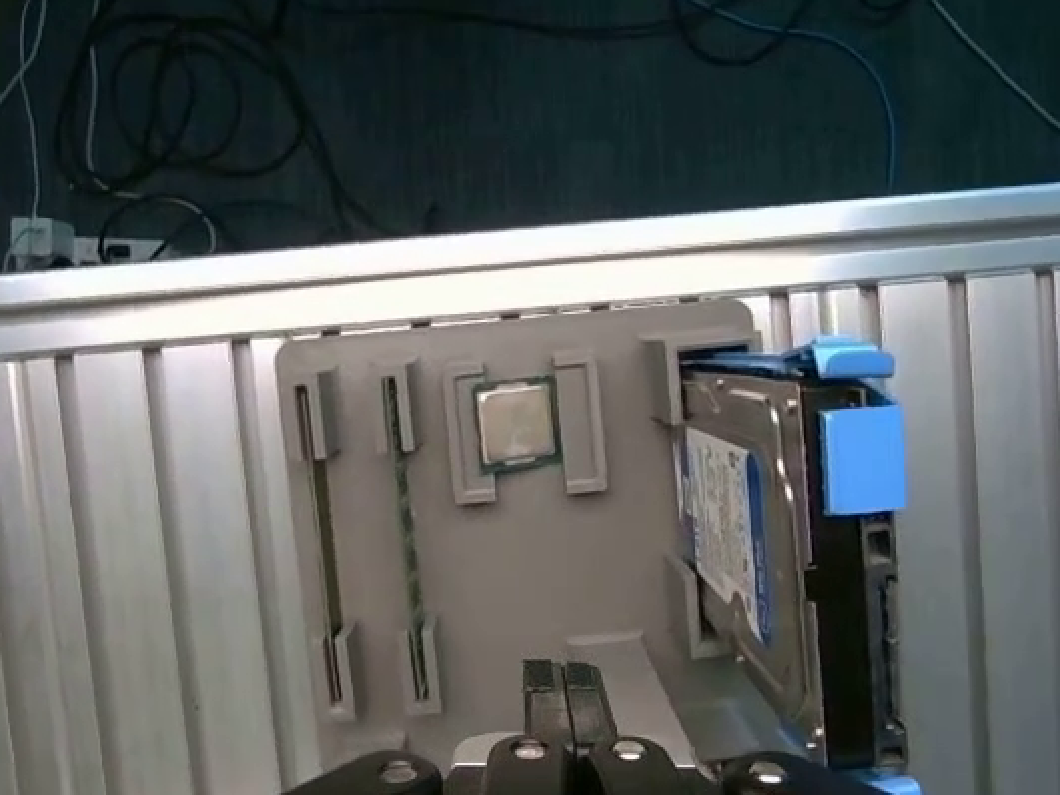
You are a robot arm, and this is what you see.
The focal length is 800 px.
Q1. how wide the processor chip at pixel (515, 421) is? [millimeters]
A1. 31 mm

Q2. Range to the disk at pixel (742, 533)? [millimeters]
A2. 251 mm

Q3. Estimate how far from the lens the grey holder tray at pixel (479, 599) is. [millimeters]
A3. 349 mm

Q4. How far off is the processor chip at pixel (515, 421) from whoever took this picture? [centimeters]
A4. 34 cm

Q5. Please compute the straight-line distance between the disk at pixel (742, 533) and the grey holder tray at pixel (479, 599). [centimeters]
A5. 14 cm

